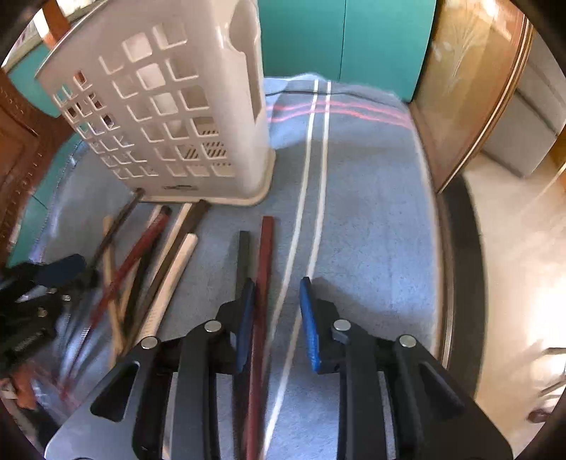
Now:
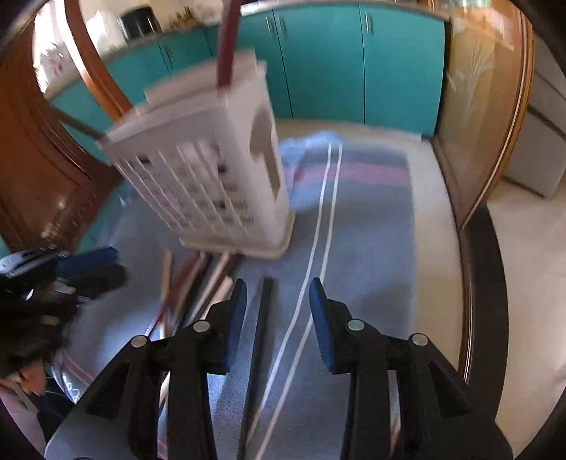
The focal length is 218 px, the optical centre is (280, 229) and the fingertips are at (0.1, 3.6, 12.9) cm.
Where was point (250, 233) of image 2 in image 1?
[220, 173]
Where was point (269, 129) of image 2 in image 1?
[252, 30]
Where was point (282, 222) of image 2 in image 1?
[262, 160]
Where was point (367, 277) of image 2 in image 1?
[373, 224]
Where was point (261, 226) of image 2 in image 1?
[235, 163]
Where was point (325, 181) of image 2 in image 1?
[313, 116]
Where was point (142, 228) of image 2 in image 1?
[92, 187]
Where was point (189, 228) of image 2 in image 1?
[141, 175]
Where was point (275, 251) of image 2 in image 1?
[252, 197]
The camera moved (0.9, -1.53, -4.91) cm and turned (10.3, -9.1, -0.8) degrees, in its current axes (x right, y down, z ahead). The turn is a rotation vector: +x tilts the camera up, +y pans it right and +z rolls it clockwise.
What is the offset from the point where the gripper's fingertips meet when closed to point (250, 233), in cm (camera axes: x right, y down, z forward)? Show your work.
Match in image 1: (220, 173)
Lens distortion: too large to triangulate
Depth by eye ≈ 18.3 cm
Right of the camera = (x - centre x) · depth / focal length = (250 - 280) · 18.3 / 218 = -2.5 cm
Down from the camera = (y - centre y) · depth / focal length = (233 - 229) · 18.3 / 218 = 0.3 cm
From the fingertips = (right, down, depth) - fingertips = (-2.5, 0.3, 18.3) - (0.1, 3.6, 12.9) = (-2.6, -3.3, 5.4) cm
Would closing now pinch that exact spot? no
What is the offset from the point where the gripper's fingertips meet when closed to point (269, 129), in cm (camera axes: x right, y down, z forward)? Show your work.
Match in image 1: (252, 30)
Lens distortion: too large to triangulate
Depth by eye ≈ 15.0 cm
Right of the camera ≈ -0.8 cm
Down from the camera ≈ -7.5 cm
From the fingertips = (right, down, depth) - fingertips = (-0.8, -7.5, 15.0) - (0.1, 3.6, 12.9) = (-0.9, -11.1, 2.1) cm
Would closing now pinch that exact spot? no
